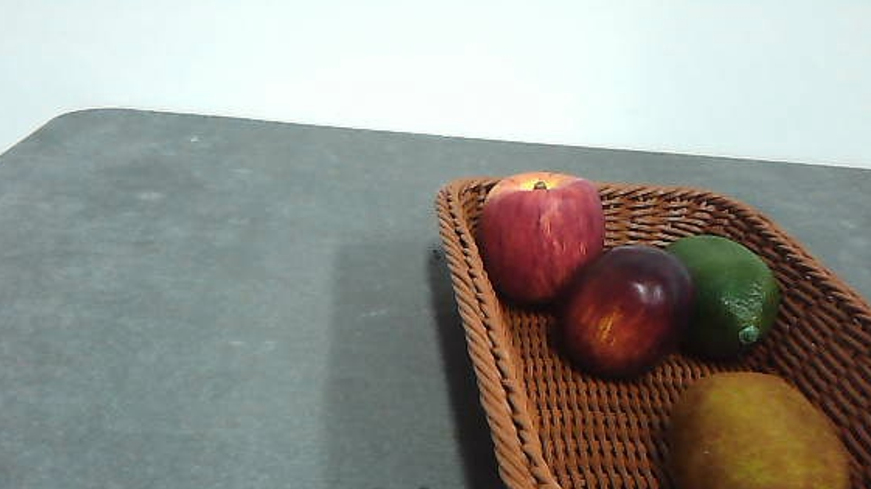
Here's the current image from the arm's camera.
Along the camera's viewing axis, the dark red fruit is 32.1 cm out.
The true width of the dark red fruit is 5.5 cm.
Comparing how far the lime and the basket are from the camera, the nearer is the basket.
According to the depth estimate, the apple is 36.4 cm from the camera.
